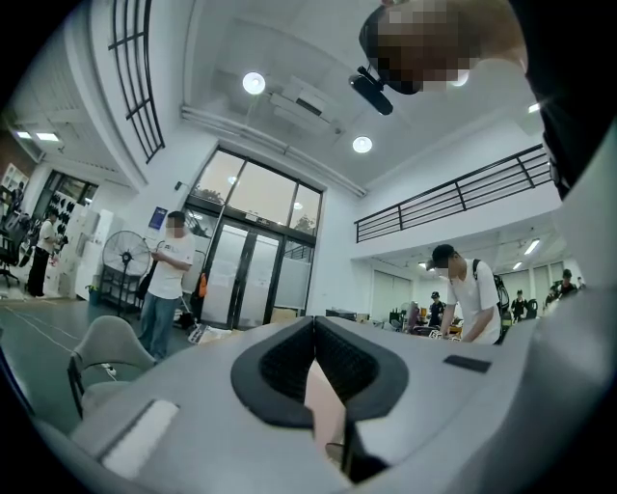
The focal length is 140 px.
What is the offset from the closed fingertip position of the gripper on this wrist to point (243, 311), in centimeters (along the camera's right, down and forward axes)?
(-142.4, 133.7, 266.0)

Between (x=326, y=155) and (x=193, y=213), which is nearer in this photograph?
(x=193, y=213)

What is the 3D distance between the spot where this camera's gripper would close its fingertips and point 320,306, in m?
3.620

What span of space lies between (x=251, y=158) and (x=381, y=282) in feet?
18.677

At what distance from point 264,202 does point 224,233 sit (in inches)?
50.20

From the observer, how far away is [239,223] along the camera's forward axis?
10.160 feet

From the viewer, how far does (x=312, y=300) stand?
335.2 cm

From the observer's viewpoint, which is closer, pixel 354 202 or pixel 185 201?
pixel 185 201

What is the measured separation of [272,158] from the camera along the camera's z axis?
11.430 feet

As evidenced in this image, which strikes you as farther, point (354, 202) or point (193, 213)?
point (354, 202)

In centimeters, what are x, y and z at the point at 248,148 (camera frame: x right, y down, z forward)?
(-160.9, -252.7, 319.5)

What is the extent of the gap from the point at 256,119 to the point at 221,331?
5.411 m

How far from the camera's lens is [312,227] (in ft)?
13.495

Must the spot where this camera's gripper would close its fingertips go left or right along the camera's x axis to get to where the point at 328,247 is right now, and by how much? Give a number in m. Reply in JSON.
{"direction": "right", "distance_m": 0.469}

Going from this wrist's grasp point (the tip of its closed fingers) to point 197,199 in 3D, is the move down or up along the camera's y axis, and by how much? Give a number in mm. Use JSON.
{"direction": "up", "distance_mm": 1075}

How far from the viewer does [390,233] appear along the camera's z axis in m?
3.232

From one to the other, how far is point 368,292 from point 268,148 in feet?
16.796

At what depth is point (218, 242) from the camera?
2799mm

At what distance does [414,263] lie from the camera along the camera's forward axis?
3.958m

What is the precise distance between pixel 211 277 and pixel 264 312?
1.352m

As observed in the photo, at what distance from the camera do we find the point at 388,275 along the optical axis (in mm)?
5047

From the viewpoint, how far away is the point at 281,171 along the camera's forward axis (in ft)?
12.782

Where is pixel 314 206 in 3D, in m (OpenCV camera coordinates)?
(0.132, -1.169, 4.316)

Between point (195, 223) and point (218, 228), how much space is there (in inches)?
20.79

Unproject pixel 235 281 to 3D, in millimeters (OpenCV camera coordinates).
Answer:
(-1575, 755, 2829)
